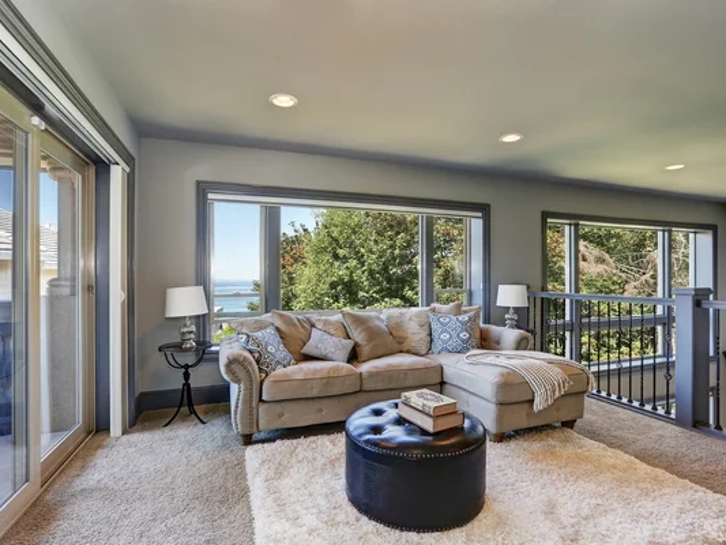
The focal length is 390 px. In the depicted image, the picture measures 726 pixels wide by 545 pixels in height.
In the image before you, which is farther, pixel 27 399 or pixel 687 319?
pixel 687 319

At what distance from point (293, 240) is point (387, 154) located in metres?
1.33

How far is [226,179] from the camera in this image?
3.67m

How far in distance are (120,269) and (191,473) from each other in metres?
1.52

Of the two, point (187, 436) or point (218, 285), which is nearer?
point (187, 436)

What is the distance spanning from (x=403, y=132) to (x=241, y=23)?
1756 millimetres

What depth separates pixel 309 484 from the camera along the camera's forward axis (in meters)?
2.11

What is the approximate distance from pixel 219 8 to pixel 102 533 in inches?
95.5

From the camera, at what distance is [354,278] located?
4.62 meters

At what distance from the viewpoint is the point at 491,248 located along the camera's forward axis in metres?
4.78

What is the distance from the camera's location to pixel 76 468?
2.33 m

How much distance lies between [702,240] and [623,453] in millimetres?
5690

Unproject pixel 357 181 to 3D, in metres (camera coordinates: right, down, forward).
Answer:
(-0.06, -0.96, 4.18)

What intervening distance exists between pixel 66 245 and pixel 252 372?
144cm

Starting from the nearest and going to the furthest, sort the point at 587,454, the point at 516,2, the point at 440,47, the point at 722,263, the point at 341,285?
the point at 516,2 < the point at 440,47 < the point at 587,454 < the point at 341,285 < the point at 722,263

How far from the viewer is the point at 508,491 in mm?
2059

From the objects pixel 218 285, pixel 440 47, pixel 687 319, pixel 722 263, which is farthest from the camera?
pixel 722 263

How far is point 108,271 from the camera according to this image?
2.83 metres

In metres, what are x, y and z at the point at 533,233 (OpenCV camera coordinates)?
(2.16, -0.49, 5.03)

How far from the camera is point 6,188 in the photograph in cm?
178

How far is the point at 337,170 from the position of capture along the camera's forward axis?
4090mm

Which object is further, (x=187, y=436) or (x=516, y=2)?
(x=187, y=436)

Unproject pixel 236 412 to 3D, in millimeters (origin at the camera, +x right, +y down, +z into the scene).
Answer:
(-866, 952, 2666)
